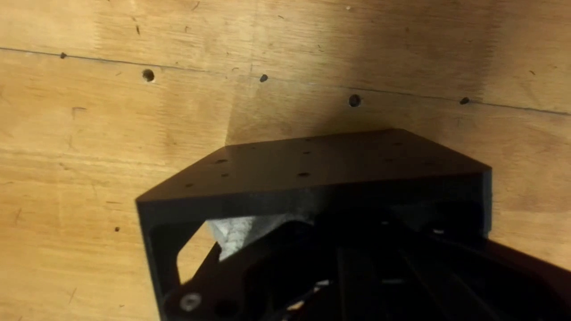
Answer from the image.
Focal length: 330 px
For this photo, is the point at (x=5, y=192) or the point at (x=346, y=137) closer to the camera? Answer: The point at (x=346, y=137).
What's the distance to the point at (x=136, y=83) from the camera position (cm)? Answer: 25.5 cm.
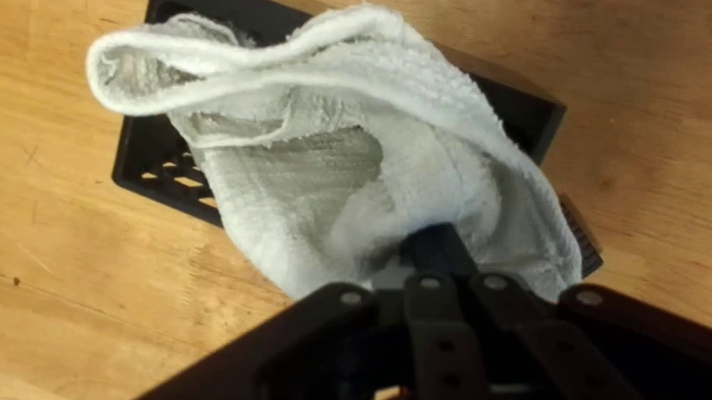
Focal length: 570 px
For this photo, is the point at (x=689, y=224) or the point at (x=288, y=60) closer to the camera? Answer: The point at (x=288, y=60).
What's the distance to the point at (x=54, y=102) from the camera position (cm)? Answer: 33.8 cm.
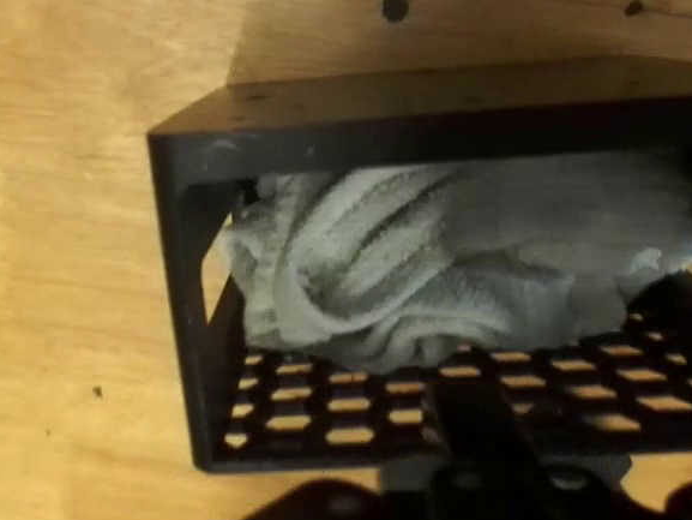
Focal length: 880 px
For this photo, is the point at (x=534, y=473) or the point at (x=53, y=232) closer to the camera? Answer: The point at (x=534, y=473).
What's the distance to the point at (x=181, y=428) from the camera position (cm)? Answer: 33.9 cm.
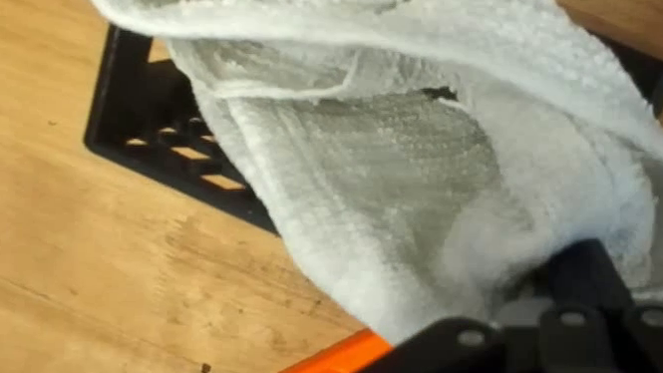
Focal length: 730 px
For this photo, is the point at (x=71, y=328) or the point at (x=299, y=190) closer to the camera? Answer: The point at (x=299, y=190).
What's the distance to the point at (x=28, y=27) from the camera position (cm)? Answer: 35.8 cm.
